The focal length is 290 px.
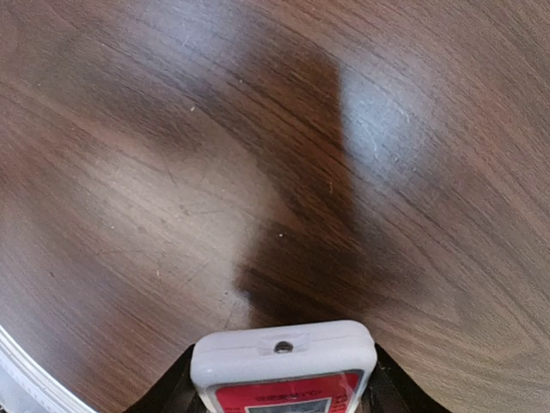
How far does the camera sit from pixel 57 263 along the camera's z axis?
0.137 m

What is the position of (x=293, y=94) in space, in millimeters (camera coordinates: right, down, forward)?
(5, -36, 92)

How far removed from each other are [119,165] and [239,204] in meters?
0.056

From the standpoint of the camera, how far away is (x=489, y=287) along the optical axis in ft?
0.328

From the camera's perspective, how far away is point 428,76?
8.2 cm

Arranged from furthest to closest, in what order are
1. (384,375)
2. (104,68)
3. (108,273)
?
(108,273) → (104,68) → (384,375)

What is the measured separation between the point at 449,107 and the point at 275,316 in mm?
106

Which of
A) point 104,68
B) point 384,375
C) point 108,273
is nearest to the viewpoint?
point 384,375

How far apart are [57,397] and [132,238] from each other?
0.286 m

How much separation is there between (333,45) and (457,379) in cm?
17.0

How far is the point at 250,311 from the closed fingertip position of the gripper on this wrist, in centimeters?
3.3

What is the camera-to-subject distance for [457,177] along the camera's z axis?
3.56 inches

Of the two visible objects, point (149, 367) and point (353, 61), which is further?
point (149, 367)

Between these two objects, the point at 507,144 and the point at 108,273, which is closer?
the point at 507,144

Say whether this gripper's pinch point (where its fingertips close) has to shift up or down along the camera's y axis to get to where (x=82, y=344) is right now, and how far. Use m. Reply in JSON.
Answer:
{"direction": "down", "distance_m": 0.044}

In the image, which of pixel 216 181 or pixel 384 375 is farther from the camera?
pixel 216 181

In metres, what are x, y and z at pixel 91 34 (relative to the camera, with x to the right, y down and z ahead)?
(-0.083, -0.075, 0.094)

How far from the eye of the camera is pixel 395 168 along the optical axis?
0.094 meters

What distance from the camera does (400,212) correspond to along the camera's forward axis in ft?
0.320

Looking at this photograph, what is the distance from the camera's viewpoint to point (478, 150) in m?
0.086

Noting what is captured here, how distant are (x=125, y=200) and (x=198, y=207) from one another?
3.6cm

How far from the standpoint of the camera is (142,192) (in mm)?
112

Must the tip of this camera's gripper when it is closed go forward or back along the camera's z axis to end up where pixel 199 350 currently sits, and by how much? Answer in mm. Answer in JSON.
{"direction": "back", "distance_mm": 18}

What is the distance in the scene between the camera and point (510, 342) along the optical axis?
106 mm

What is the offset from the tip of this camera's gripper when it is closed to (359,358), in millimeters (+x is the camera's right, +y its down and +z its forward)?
(21, -12, -21)

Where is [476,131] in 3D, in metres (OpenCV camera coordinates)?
(0.070, -0.026, 0.084)

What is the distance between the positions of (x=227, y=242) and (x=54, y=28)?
0.137 metres
